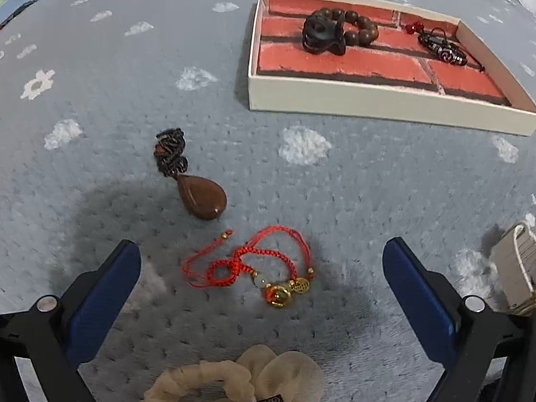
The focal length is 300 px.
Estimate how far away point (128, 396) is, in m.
0.10
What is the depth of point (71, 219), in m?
0.17
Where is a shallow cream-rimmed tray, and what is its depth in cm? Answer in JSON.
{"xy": [272, 93], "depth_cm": 22.9}
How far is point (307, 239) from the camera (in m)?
0.17
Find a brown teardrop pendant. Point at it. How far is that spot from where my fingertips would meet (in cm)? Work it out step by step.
Where the fingertips would meet: pixel (258, 237), depth ≈ 13.1 cm
Brown teardrop pendant: pixel (202, 196), depth ≈ 18.1 cm
Forward = object depth - fingertip depth = 18.1 - 13.1 = 5.0 cm
Right of the fingertips ≈ -3.5 cm
Down from the fingertips ≈ -1.2 cm
Total distance = √(forward² + right² + down²) = √(5.0² + (-3.5)² + (-1.2)²) = 6.2 cm
